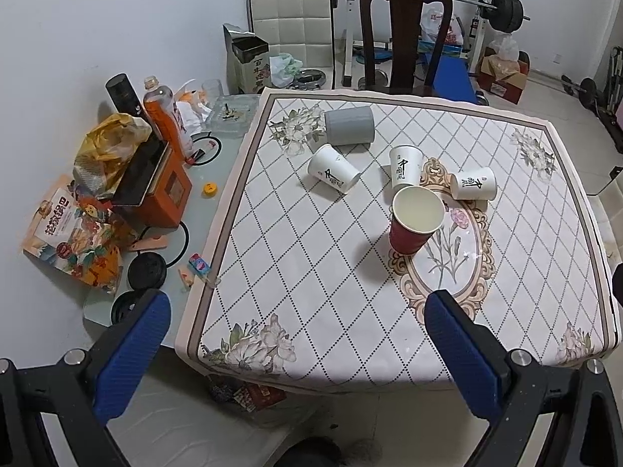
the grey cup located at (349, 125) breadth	10.8 cm.
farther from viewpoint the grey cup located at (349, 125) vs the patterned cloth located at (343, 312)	The grey cup.
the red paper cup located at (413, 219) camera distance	46.4 cm.
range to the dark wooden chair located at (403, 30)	117.1 cm.
